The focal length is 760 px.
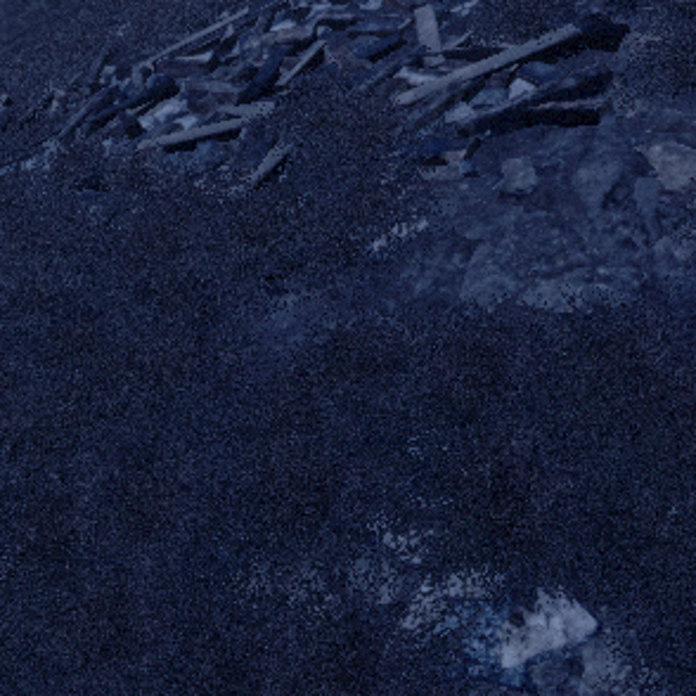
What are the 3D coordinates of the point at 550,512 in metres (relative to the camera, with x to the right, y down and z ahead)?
(0.87, 0.73, 3.62)

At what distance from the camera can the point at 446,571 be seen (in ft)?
11.9

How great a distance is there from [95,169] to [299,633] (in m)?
5.89

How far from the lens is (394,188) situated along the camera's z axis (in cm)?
582

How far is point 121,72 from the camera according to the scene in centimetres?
966

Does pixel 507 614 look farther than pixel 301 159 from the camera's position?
No

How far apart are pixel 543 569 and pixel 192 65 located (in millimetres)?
7464

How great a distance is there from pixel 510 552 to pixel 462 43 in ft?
17.4

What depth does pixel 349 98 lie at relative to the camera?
270 inches

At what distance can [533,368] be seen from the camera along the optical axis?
13.5 feet

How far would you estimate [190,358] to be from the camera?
5060 millimetres

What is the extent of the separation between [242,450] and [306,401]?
19.0 inches

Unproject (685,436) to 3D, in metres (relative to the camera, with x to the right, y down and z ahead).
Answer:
(1.47, 0.39, 3.73)

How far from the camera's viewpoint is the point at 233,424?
16.3 feet

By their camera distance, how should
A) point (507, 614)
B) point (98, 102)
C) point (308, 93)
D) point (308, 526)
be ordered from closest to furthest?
point (507, 614)
point (308, 526)
point (308, 93)
point (98, 102)

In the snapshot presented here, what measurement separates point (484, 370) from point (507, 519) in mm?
1023

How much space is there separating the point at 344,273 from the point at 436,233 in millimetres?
735

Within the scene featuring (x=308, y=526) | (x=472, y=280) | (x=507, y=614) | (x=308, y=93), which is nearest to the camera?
(x=507, y=614)

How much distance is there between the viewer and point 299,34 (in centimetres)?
854

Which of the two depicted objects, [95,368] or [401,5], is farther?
[401,5]

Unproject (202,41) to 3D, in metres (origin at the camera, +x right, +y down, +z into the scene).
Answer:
(-1.89, -3.92, 9.37)

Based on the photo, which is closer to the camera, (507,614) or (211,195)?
(507,614)

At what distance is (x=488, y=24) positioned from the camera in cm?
714
